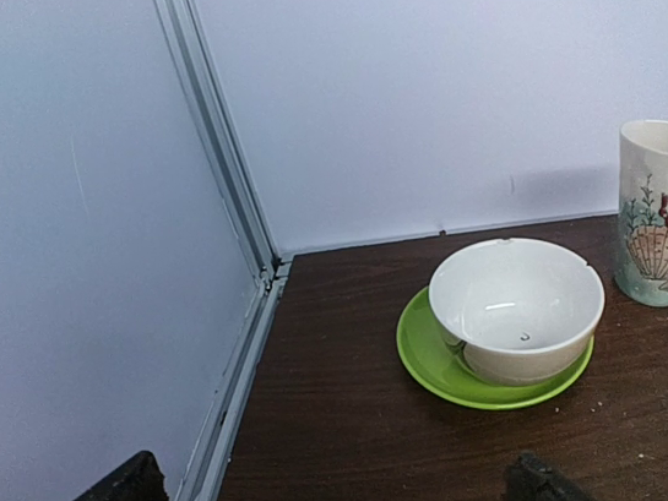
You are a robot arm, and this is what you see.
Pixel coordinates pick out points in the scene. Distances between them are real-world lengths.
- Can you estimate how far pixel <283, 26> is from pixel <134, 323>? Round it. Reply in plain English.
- Straight line: 32 centimetres.
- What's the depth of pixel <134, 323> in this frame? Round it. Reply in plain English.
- Its depth is about 28 centimetres.
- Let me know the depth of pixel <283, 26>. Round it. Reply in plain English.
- It's about 39 centimetres away.
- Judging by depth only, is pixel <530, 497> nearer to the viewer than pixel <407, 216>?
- yes
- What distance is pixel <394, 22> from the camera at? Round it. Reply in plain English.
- Approximately 38 centimetres.
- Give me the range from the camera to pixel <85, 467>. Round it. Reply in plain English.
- The depth is 20 centimetres.
